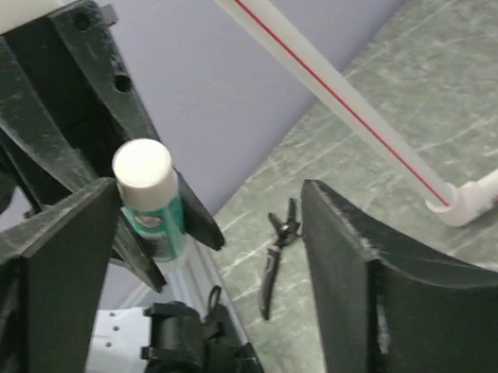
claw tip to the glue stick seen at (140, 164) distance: 24 mm
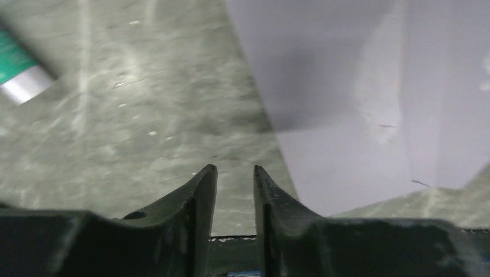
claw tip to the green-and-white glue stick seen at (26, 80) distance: 118 mm
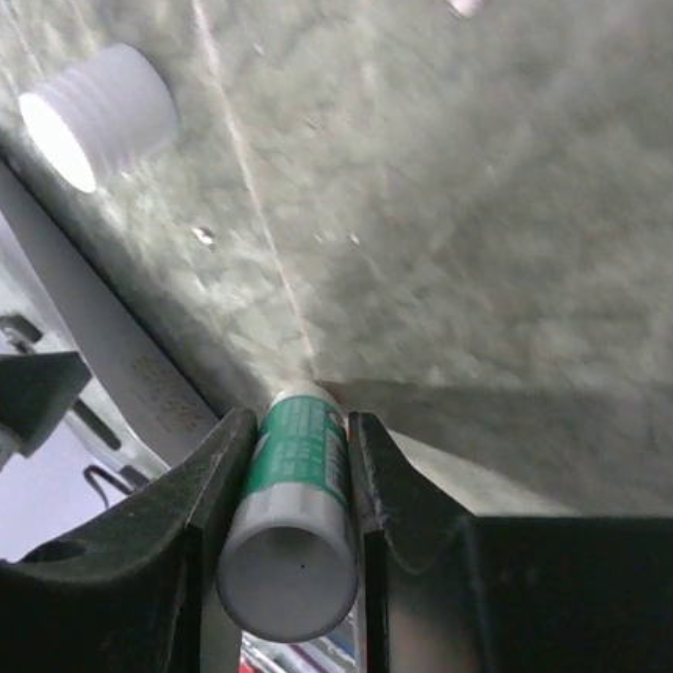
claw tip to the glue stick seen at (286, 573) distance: 56 mm
